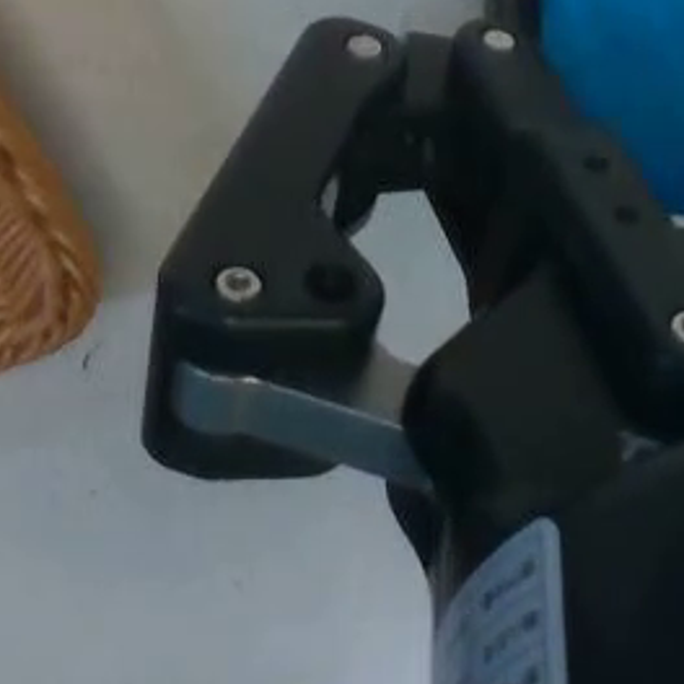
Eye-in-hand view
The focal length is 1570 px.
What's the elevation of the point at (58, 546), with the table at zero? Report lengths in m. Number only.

0.000

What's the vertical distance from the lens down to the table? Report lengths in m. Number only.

0.405

